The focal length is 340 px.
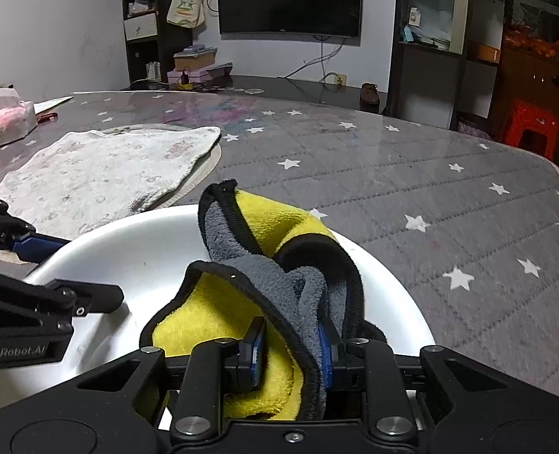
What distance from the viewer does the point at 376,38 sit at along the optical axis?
75.41 inches

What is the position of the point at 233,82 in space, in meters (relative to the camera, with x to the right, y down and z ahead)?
(-0.329, -1.011, 2.251)

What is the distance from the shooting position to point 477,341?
17.4 centimetres

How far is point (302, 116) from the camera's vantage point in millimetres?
494

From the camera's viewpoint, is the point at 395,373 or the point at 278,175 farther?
the point at 278,175

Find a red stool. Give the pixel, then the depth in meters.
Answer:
[529, 127], 1.472 meters

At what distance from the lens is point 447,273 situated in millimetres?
224

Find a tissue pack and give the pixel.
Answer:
(5, 120)

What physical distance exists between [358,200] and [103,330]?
230 mm

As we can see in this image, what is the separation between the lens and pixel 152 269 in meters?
0.212

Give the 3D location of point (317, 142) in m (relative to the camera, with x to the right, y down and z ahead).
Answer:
(0.046, -0.105, 0.413)

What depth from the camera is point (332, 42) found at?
2.054 meters

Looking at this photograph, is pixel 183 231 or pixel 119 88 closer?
pixel 183 231

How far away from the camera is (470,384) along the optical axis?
6.7 cm

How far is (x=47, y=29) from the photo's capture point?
1580 mm

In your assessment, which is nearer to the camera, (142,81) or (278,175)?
(278,175)

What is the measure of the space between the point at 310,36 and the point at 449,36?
3.214ft

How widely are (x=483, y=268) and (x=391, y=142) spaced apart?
240 millimetres

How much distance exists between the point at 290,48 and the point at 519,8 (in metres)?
1.627
